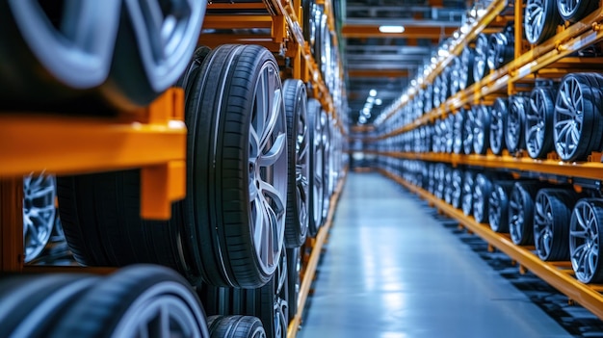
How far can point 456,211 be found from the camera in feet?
26.5

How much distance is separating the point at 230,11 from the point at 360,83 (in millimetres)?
21204

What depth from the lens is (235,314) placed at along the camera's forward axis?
2455 mm

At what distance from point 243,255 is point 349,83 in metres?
22.6

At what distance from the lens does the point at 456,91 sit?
838 cm

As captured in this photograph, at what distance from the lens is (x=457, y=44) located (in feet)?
26.2

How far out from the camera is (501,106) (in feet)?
18.6

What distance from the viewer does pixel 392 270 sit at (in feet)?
18.6

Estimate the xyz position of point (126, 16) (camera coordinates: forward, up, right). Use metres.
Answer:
(0.95, 0.27, -0.31)

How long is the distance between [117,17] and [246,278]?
126 centimetres

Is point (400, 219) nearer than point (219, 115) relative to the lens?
No

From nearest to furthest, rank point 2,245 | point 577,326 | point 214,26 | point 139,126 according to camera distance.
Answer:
point 139,126, point 2,245, point 214,26, point 577,326

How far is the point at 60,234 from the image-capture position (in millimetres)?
6262

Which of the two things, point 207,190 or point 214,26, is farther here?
point 214,26

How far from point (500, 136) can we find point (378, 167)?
27.6m

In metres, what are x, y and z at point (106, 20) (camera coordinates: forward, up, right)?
(0.86, 0.23, -0.31)

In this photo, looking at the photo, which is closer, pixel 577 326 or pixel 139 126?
pixel 139 126

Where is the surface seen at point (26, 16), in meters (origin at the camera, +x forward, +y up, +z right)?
(0.74, 0.21, -0.37)

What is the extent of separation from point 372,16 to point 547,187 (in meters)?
8.60

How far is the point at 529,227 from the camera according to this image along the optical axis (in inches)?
194

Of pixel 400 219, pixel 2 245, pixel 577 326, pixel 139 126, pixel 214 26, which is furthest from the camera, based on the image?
pixel 400 219

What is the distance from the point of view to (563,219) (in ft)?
13.7

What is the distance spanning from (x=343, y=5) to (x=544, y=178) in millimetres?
7655
